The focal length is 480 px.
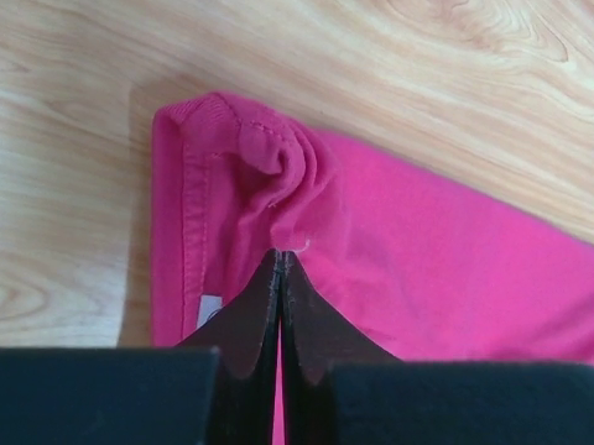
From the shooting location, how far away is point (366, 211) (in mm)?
214

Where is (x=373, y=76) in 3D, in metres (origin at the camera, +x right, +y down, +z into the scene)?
(0.032, -0.062, 0.201)

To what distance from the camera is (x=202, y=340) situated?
0.273 ft

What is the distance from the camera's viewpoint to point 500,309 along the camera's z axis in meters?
0.290

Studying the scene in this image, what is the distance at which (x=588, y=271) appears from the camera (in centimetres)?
32.8

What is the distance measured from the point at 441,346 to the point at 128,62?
213 millimetres

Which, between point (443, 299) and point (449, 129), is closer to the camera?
point (449, 129)

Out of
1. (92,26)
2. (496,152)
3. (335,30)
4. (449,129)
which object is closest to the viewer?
(92,26)

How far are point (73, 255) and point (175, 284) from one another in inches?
1.41

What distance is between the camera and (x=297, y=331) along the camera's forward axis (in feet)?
0.288

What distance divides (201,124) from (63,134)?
0.043 metres

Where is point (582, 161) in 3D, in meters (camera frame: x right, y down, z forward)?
(0.177, -0.038, 0.301)

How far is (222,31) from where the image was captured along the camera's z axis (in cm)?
16.3

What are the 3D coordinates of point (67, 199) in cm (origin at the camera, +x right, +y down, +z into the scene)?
(-7.4, -0.7, 15.2)

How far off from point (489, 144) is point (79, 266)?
0.203m

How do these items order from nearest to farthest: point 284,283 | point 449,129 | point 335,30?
1. point 284,283
2. point 335,30
3. point 449,129

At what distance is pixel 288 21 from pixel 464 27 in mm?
95

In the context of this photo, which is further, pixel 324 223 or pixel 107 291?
pixel 324 223

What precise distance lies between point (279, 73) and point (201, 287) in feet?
0.278

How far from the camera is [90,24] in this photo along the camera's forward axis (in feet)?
0.465

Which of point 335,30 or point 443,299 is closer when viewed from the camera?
point 335,30

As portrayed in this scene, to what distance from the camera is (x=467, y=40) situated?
22.4 cm

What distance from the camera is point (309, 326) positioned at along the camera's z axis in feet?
0.296
